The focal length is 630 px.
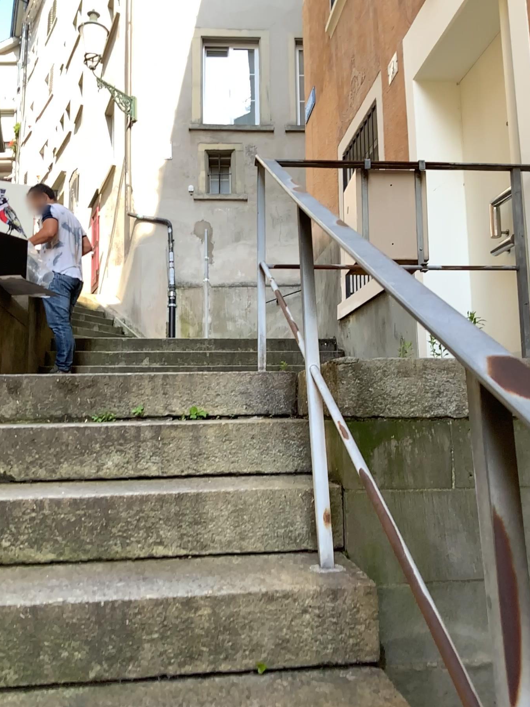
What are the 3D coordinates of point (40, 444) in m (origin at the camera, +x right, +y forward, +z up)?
(-0.68, 1.92, -0.28)

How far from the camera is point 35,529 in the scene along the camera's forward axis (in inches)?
62.9

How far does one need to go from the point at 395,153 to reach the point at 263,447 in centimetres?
295

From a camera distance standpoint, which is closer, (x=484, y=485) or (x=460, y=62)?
(x=484, y=485)

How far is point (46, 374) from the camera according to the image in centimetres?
233

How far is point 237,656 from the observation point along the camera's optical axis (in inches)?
52.3

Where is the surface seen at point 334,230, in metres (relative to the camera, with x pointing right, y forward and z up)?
(0.15, 1.31, 0.26)

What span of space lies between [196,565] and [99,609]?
0.29 metres

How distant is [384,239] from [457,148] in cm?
187

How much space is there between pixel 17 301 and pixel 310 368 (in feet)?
10.4

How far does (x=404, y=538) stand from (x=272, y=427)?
1.83 feet

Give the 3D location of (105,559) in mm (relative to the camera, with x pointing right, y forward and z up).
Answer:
(-401, 1582, -516)

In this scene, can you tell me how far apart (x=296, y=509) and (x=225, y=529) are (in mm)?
196

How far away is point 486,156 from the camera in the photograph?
3671 mm

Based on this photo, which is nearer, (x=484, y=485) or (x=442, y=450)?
(x=484, y=485)

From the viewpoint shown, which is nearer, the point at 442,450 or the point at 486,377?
the point at 486,377

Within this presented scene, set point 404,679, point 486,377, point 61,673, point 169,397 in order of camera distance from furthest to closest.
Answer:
1. point 169,397
2. point 404,679
3. point 61,673
4. point 486,377

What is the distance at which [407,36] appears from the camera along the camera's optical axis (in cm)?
408

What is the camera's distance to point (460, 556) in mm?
1656

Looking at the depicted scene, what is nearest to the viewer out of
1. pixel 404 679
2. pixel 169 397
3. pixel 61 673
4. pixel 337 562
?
pixel 61 673

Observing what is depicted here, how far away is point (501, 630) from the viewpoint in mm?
642

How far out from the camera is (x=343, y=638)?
1.35 meters

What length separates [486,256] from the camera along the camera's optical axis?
3663 millimetres
